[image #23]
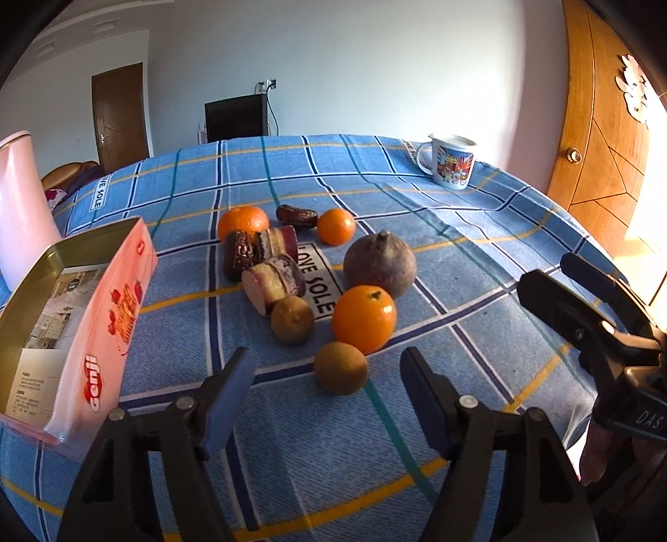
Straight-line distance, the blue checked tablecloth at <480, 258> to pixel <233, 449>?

10.1in or so.

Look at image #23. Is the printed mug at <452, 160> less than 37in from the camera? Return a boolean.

true

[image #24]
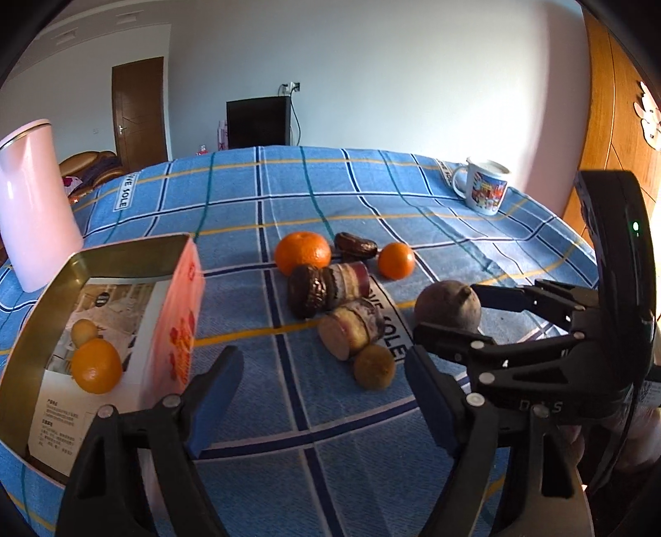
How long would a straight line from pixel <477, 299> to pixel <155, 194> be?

Around 16.8in, point to point.

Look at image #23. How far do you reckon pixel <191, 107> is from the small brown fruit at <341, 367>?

It comes to 118.2in.

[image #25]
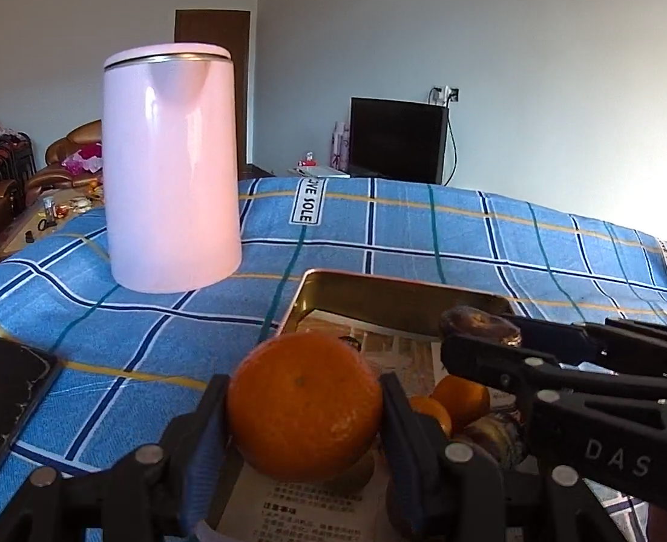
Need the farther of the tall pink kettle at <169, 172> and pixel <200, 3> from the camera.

That would be pixel <200, 3>.

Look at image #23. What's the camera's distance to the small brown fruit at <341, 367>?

It's 4.5in away.

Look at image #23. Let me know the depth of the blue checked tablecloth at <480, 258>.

Depth: 8.7in.

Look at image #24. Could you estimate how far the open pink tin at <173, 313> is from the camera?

Roughly 5.1in from the viewpoint.

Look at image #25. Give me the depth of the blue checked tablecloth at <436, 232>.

Somewhere near 17.0in.

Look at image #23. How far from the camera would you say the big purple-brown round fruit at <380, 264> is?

Maybe 5.9in.

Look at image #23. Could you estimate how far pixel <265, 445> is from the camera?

3.9in, roughly.

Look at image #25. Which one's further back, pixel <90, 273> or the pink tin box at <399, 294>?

Pixel <90, 273> is more distant.

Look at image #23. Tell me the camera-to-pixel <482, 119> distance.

About 31.0in.

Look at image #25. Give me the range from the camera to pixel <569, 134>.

45.5in.

